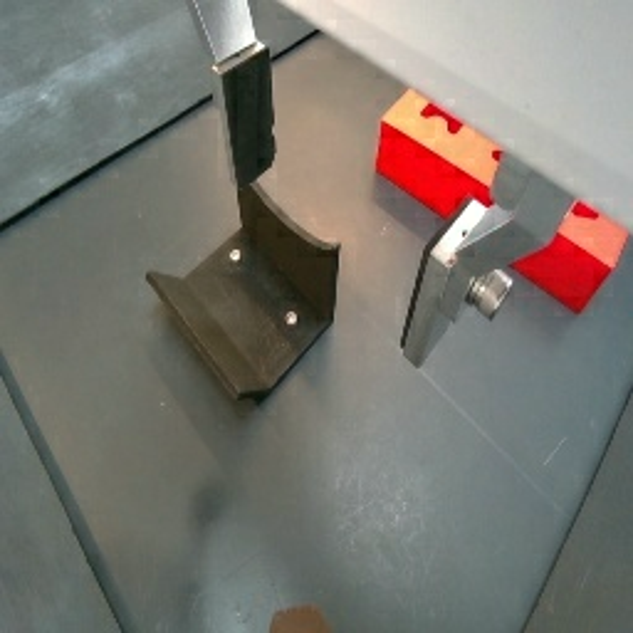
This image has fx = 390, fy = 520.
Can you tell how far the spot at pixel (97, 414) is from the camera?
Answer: 0.304 m.
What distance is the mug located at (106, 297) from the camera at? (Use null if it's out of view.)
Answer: null
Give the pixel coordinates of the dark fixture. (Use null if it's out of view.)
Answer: (250, 310)
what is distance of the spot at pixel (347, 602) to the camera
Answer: 0.249 m.
